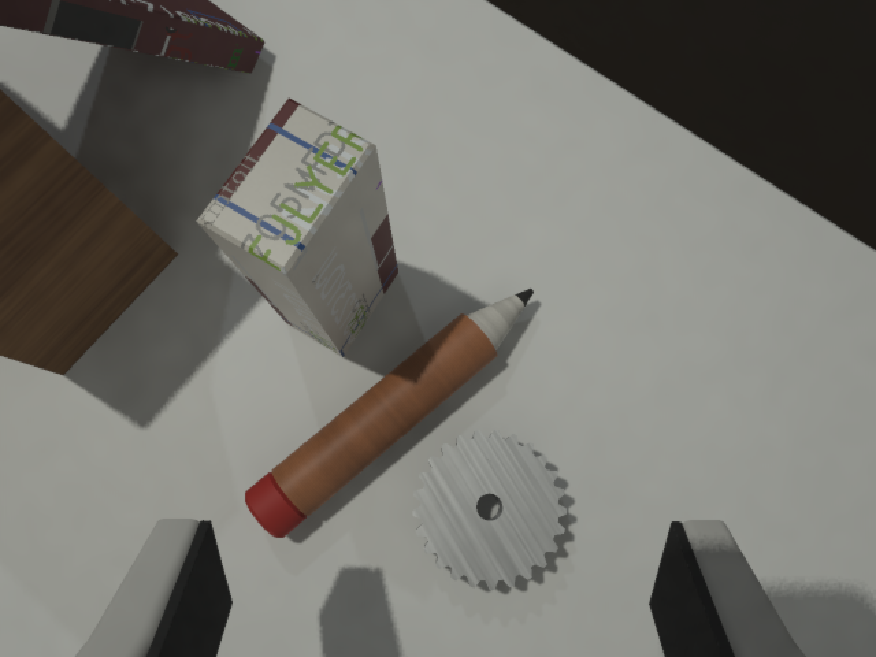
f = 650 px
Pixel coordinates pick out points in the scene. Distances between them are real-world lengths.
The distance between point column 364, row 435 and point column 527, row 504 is 4 cm.
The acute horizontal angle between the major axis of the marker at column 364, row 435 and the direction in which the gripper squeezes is 41 deg.
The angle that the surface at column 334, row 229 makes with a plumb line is 0 deg.
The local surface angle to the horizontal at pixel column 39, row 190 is 90 deg.
